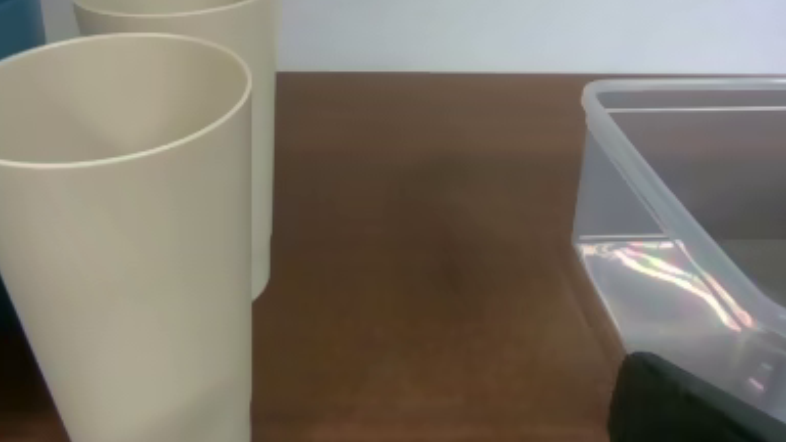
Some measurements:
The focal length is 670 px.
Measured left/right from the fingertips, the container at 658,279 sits 0.16 metres to the right.
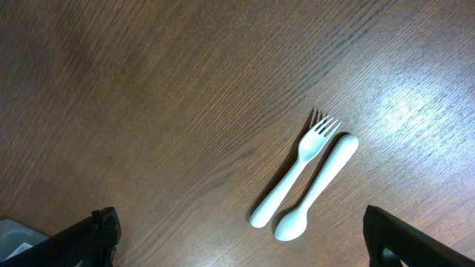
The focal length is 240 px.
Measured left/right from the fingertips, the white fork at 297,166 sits 0.07 metres to the right.
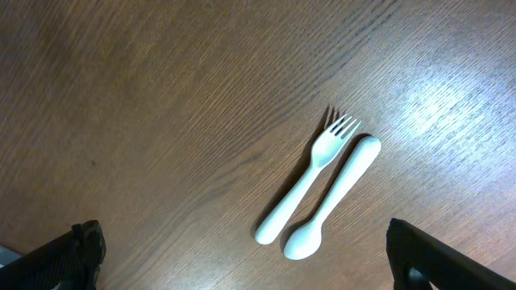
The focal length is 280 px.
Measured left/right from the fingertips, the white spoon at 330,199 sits 0.09 metres to the right.
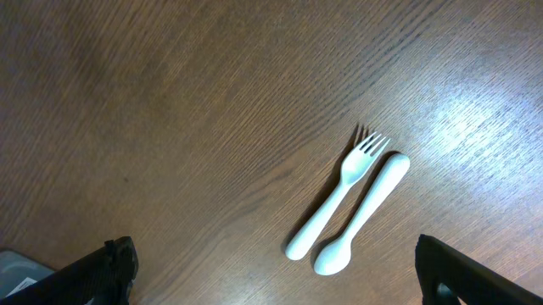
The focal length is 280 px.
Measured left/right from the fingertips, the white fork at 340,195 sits 0.07 metres to the right.
